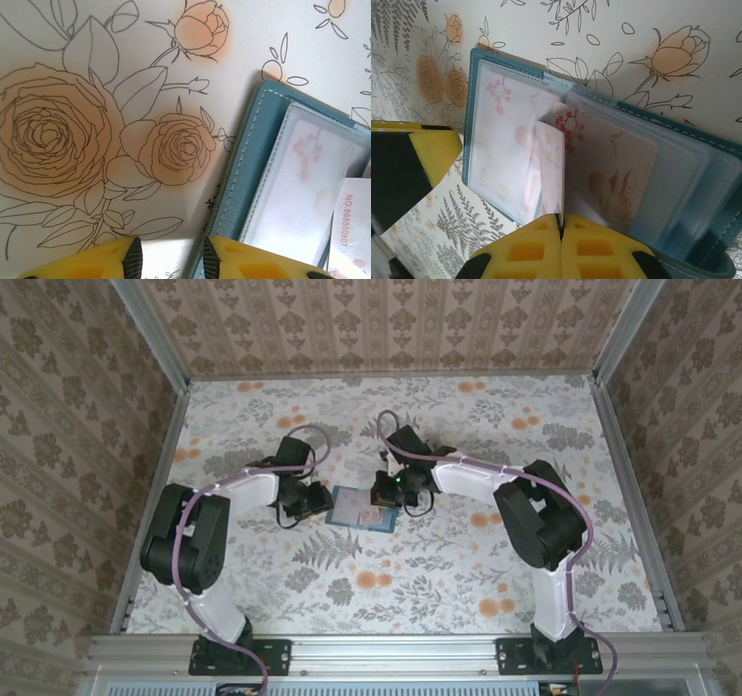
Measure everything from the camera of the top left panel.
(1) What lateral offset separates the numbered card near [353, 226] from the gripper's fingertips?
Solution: Right: 8.7 cm
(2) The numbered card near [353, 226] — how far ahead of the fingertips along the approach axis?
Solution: 2.2 cm
